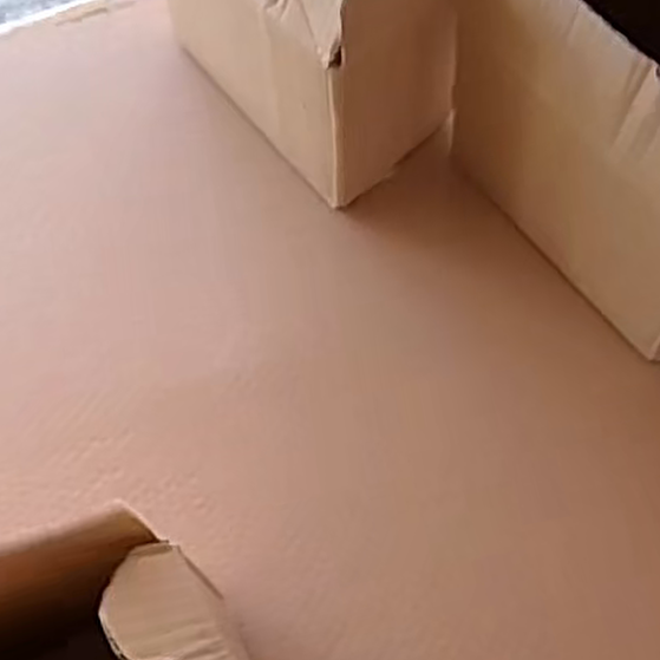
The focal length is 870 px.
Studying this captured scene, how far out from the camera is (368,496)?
0.567 meters

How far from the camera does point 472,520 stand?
556 millimetres

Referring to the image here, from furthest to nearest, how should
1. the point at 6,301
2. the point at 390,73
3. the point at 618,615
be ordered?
the point at 6,301 → the point at 390,73 → the point at 618,615

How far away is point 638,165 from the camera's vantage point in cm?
47.3

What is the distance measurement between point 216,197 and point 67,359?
0.530 ft

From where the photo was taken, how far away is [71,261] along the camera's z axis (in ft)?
2.129

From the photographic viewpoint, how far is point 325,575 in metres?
0.543

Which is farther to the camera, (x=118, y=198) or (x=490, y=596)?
(x=118, y=198)

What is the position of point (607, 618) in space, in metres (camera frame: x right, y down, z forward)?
(0.167, 0.172, 0.526)

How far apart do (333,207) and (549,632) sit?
0.326 metres

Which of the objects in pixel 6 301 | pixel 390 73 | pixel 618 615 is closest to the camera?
pixel 618 615

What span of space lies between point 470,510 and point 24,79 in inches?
19.67

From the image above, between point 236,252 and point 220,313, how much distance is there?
0.049 metres

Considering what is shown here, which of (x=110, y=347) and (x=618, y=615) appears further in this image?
(x=110, y=347)

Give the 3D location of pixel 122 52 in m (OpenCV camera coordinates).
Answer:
(-0.174, -0.233, 0.726)

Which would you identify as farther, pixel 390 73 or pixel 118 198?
pixel 118 198

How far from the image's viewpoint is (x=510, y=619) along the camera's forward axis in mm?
530

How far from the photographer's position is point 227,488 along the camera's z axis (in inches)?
22.54

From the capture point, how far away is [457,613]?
0.534 meters

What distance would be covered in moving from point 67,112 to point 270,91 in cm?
20.3

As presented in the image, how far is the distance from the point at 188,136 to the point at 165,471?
0.267 m

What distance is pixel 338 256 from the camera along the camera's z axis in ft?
2.134

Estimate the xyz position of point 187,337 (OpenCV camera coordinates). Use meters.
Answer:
(-0.101, 0.004, 0.621)
